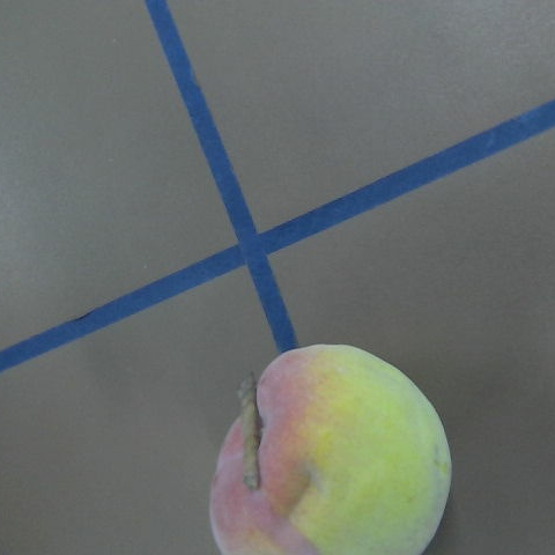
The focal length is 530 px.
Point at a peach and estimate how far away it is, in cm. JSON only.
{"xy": [341, 473], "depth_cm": 15.1}
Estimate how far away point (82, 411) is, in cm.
25.9
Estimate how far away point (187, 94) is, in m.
0.25
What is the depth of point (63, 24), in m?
0.27
